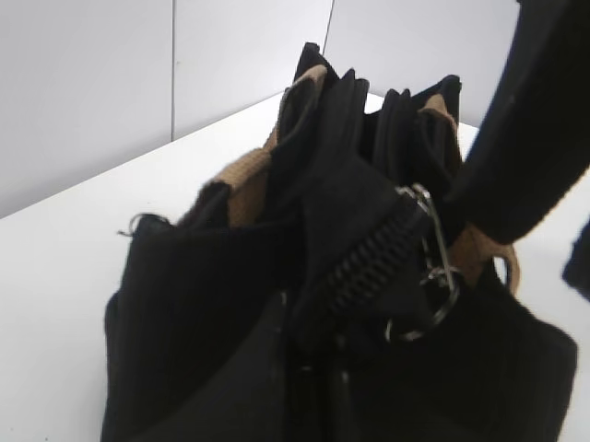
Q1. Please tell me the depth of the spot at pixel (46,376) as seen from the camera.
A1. 30.1 centimeters

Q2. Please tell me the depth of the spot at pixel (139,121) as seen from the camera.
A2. 55.4 centimeters

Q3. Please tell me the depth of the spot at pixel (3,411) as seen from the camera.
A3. 27.7 centimeters

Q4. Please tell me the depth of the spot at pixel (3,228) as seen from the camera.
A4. 40.2 centimeters

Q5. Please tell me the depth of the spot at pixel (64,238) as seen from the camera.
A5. 40.9 centimeters

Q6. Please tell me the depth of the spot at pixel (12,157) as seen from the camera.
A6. 42.3 centimeters

